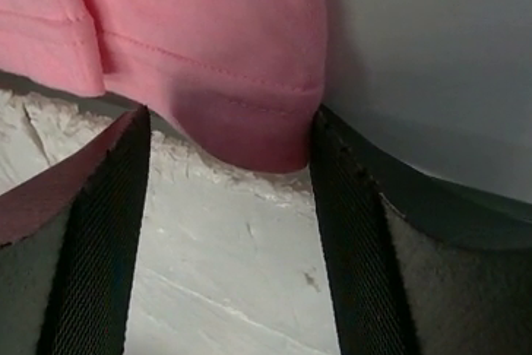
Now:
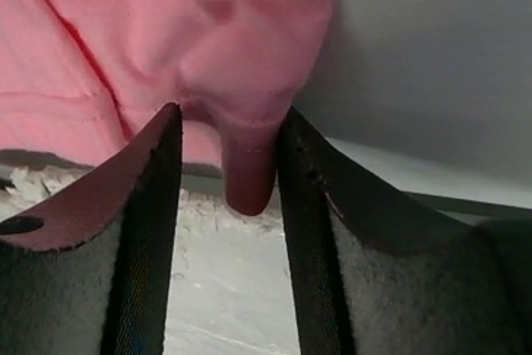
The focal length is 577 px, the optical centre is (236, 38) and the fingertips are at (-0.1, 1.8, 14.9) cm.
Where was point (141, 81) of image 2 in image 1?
[132, 13]
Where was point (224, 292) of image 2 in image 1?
[186, 241]
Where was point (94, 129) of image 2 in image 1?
[73, 54]
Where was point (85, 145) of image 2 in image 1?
[61, 70]
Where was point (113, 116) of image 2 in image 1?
[93, 42]
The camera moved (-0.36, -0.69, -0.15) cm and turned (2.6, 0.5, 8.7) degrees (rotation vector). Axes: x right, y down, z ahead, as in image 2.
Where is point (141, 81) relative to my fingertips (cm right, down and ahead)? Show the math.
Same point in image 1: (132, 13)
Lens distortion: small
Without the rotation = (132, 13) rotated by (-2.6, -0.5, -8.7) degrees = (126, 55)
Disparity in y = 55 − 81 = -26 px
Pixels from centre = 55 − 38 = 17 px
Depth = (focal length × move down − pixels from centre × move ahead) / disparity = (577 × (-0.69) − 17 × (-0.15)) / (-26) = (-398.13 − (-2.55)) / (-26) = -395.58 / (-26) = 15.2 cm
Right of the camera = (x − centre x) × depth / focal length = (141 − 236) × 15.2 / 577 = -2.5 cm
Down from the camera = (y − centre y) × depth / focal length = (81 − 38) × 15.2 / 577 = 1.1 cm
From the fingertips = (right, down, depth) − fingertips = (-2.5, 1.1, 15.2) − (-0.1, 1.8, 14.9) = (-2.4, -0.7, 0.3) cm
Between the fingers? maybe
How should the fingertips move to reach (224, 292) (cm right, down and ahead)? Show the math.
Same point in image 1: (186, 241)
Lens distortion: small, but there's too little parallax to triangulate reliably
Depth by eye ≈ 21.2 cm
Right of the camera = (x − centre x) × depth / focal length = (224 − 236) × 21.2 / 577 = -0.4 cm
Down from the camera = (y − centre y) × depth / focal length = (292 − 38) × 21.2 / 577 = 9.3 cm
From the fingertips = (right, down, depth) − fingertips = (-0.4, 9.3, 21.2) − (-0.1, 1.8, 14.9) = (-0.3, 7.5, 6.3) cm
Between the fingers? no
